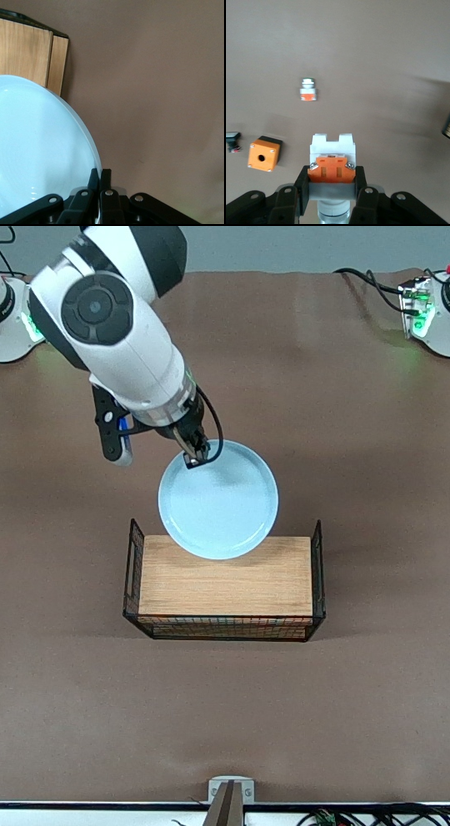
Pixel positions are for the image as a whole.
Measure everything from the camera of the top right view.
The red button at pixel (331, 161) appears at a camera distance of 5.5 in.
The direct distance between the red button at pixel (331, 161) and the spot at (331, 27) works out to 17.5 in.
The distance from the orange box at pixel (263, 154) to the spot at (355, 92) is 12.7 in.
